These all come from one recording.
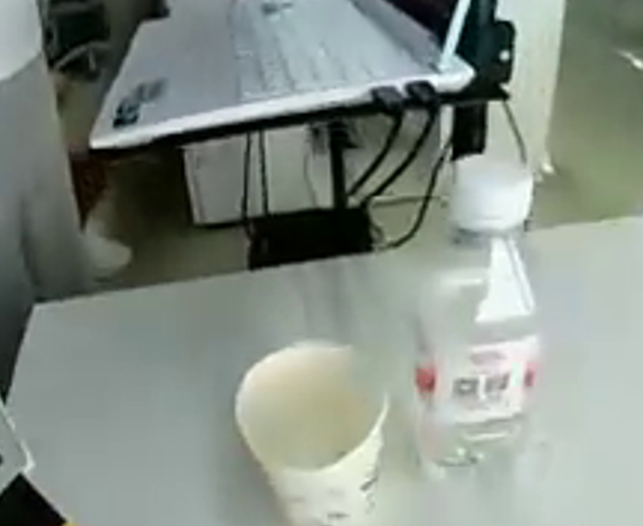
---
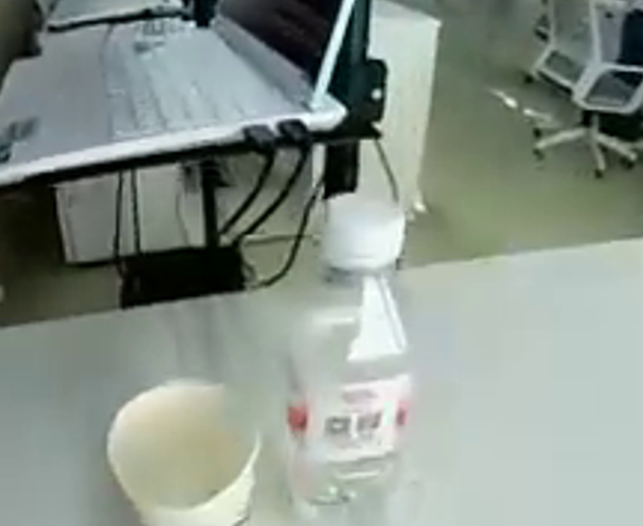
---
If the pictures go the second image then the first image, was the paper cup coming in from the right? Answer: no
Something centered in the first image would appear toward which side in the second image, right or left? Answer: left
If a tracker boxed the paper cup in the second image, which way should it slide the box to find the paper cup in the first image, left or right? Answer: right
